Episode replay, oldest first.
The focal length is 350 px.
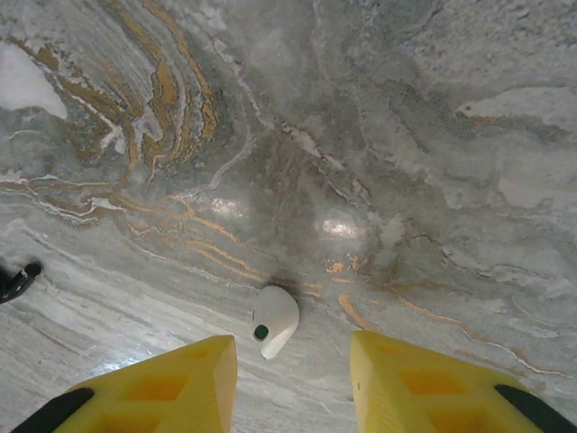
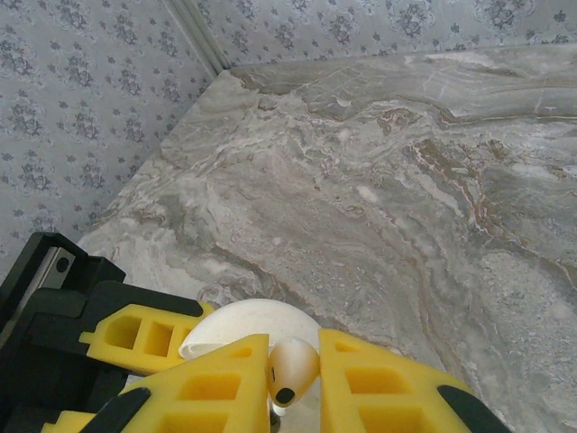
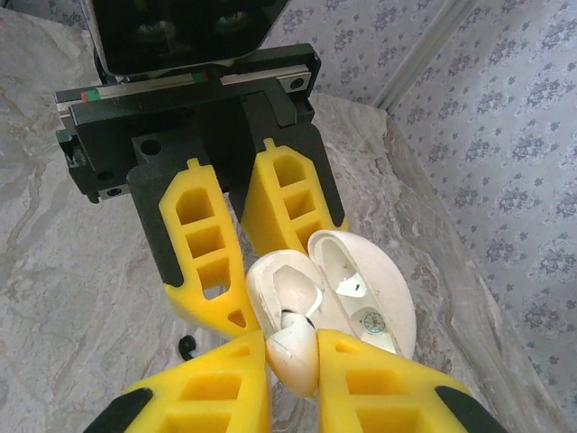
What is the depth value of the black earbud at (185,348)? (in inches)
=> 12.5 in.
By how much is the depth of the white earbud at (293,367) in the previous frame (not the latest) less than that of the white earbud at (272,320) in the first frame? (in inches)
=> 0.9 in.
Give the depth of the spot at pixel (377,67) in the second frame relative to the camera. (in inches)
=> 20.6 in.
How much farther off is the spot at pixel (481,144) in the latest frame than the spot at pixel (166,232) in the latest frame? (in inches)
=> 20.9 in.
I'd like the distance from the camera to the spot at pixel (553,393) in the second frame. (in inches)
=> 9.1 in.
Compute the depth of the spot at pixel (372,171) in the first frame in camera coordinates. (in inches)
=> 3.3 in.
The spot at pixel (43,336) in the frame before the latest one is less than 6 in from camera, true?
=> Yep.
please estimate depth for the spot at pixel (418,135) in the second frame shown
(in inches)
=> 16.2 in.
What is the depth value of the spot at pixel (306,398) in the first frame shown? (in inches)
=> 5.3 in.
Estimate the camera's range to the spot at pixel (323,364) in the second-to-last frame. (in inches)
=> 2.9 in.
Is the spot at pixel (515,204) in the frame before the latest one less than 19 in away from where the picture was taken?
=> Yep.
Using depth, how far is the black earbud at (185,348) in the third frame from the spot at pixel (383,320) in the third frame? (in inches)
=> 10.5 in.
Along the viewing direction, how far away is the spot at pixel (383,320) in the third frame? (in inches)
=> 3.8 in.
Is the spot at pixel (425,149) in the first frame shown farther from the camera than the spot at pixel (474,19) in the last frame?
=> Nope.
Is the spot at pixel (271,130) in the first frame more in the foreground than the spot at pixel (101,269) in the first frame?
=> Yep.
